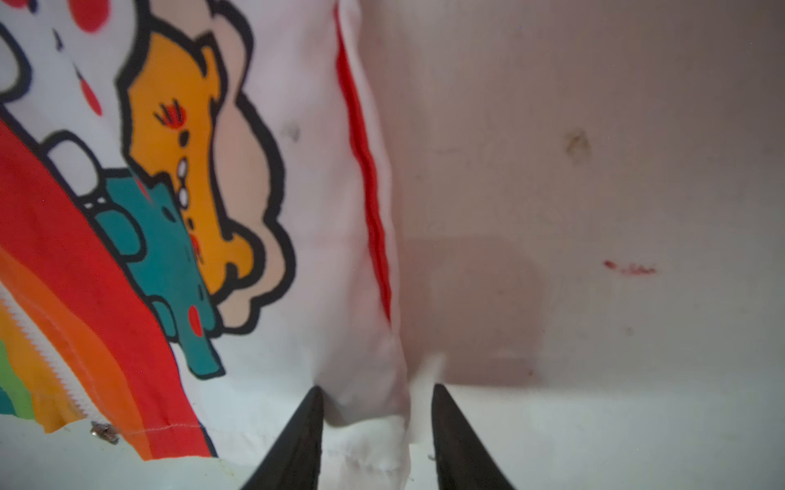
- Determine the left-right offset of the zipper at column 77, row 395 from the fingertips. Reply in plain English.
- For the zipper at column 77, row 395: 17.5 centimeters left.
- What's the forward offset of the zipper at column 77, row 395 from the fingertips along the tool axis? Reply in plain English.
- Still 4.1 centimeters.
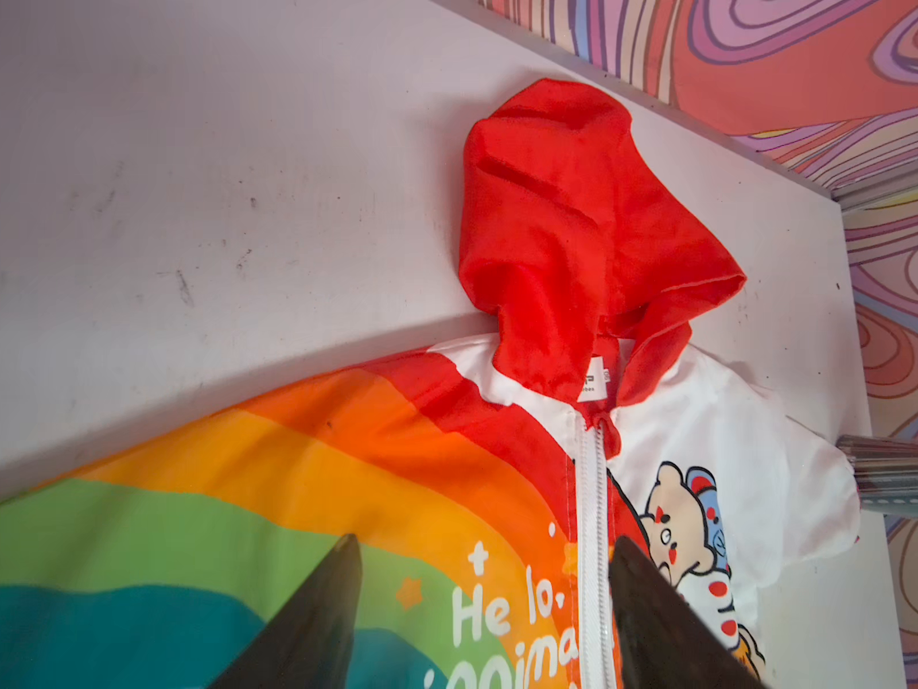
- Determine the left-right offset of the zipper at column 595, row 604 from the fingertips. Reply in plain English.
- For the zipper at column 595, row 604: 8.3 centimeters right.
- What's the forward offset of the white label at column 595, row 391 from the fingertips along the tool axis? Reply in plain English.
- Still 18.3 centimeters.
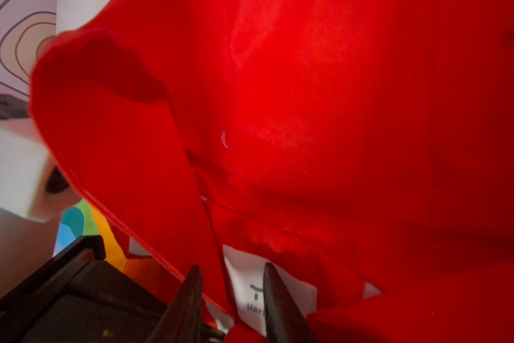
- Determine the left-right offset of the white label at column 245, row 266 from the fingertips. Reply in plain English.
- For the white label at column 245, row 266: 0.4 centimeters right.
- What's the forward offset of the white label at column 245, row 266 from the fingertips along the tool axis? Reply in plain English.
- Still 0.6 centimeters.
